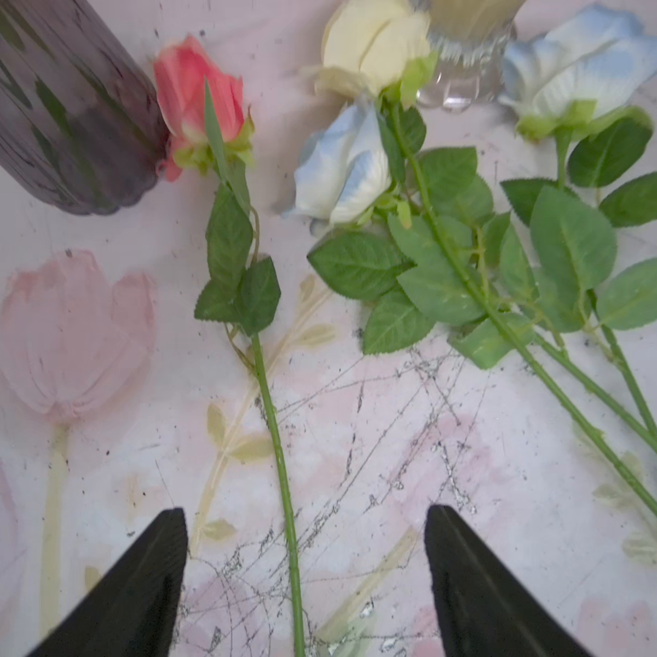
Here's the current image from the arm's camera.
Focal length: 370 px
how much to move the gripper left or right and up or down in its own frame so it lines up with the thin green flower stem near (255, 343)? 3.1 cm left, then 2.9 cm down
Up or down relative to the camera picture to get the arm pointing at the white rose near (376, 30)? Up
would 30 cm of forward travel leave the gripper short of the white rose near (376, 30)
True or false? False
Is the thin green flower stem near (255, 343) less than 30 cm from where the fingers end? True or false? True
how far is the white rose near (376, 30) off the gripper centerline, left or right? 4.2 cm right
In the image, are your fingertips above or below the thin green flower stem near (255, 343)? Below
